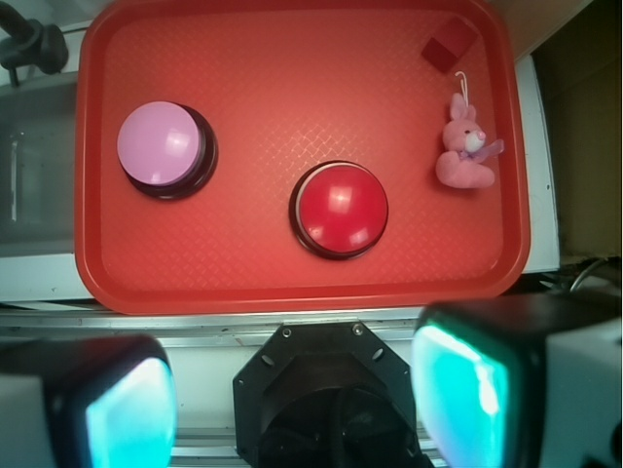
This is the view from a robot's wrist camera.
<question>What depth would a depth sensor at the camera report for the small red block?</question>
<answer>11.1 inches</answer>
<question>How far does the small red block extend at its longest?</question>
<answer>2.0 inches</answer>
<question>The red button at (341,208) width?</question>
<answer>3.2 inches</answer>
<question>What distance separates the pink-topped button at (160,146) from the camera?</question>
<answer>10.3 inches</answer>
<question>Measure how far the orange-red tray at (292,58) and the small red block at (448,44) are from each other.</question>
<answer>5.7 inches</answer>
